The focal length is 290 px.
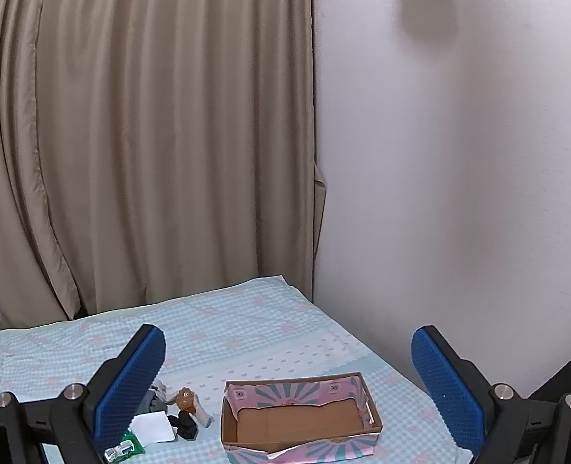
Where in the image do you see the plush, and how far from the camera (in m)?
[186, 398], 0.601 m

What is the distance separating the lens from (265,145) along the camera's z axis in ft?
3.545

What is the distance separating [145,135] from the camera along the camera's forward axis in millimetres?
859

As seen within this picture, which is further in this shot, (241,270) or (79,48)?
(241,270)

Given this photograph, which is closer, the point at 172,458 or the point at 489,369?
the point at 172,458

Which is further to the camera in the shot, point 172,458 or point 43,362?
point 43,362

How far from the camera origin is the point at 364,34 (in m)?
0.754

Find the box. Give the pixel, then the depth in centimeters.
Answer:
(295, 390), 60.5 centimeters

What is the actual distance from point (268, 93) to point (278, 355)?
87.4cm

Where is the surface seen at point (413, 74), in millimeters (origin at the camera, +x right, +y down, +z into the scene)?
(338, -421, 650)

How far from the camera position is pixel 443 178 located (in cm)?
65.0

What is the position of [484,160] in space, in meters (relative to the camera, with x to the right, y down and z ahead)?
(0.440, -0.161, 0.533)

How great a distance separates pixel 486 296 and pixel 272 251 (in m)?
0.883

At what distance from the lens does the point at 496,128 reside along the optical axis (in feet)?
1.588

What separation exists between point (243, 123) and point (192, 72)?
0.256 meters

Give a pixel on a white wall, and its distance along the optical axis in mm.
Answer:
(476, 157), 549 mm

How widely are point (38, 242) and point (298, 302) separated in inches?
38.92

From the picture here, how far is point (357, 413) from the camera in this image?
59.9 centimetres

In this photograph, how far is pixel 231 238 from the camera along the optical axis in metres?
1.154

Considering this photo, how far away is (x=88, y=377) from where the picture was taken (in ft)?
2.087
